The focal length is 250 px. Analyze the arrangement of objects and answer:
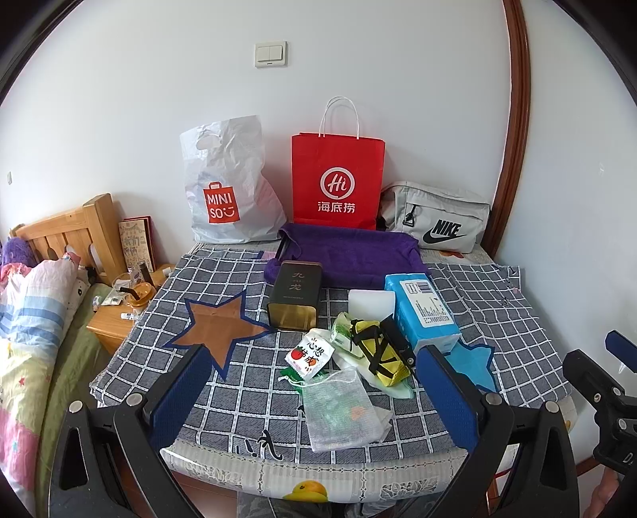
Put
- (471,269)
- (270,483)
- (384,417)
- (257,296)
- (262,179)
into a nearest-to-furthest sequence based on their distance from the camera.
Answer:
(270,483)
(384,417)
(257,296)
(262,179)
(471,269)

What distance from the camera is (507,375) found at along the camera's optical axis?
0.309 m

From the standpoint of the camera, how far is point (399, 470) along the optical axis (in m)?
0.220

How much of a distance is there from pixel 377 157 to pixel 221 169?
36.6cm

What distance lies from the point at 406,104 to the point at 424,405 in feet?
2.398

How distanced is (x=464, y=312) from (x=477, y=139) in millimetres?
583

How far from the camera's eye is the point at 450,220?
1.956ft

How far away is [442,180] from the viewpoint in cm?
67.3

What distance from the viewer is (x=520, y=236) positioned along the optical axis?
23.83 inches

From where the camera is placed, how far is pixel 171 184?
2.230 ft

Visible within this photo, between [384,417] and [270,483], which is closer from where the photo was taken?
[270,483]

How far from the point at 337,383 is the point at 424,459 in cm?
16.6

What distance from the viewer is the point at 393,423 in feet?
0.906

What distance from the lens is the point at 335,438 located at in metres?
0.254

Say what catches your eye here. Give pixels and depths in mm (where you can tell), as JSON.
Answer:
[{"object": "checked cloth", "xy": [259, 399], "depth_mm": 301}, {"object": "grey Nike waist bag", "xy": [436, 217], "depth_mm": 597}, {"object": "blue tissue pack", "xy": [424, 309], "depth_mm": 374}, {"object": "white mesh pouch", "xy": [340, 411]}, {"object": "white Miniso plastic bag", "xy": [227, 187], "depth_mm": 496}, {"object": "white sponge block", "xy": [370, 305], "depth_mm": 399}]

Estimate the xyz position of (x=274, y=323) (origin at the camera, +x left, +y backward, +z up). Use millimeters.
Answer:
(68, -404, -78)

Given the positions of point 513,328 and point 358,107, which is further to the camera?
point 358,107

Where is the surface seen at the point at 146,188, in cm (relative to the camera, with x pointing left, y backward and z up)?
(60.0, -68.0, 31.6)
